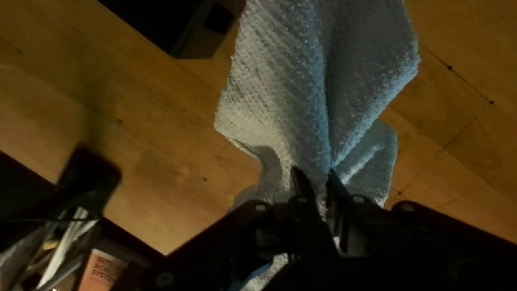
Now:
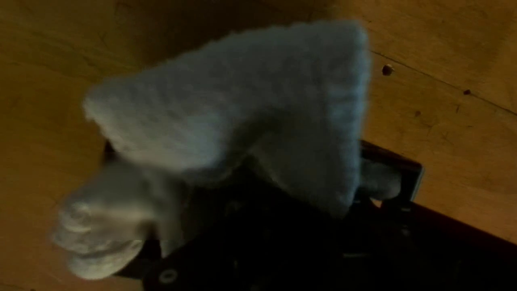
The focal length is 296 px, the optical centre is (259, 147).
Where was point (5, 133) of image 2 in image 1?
out of view
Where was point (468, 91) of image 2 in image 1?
out of view
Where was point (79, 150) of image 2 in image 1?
out of view
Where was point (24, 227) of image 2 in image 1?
out of view
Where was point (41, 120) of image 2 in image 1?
out of view
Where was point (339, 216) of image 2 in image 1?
on the gripper
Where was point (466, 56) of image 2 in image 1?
out of view
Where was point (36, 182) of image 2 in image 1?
out of view
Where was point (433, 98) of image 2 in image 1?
out of view
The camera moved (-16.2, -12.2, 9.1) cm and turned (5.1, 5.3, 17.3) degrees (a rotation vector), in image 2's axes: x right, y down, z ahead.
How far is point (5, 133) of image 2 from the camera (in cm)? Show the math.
Same point in image 1: out of view, so can't triangulate
Depth ≈ 23.9 cm
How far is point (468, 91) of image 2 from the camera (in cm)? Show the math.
Same point in image 1: out of view, so can't triangulate
Depth ≈ 26.3 cm
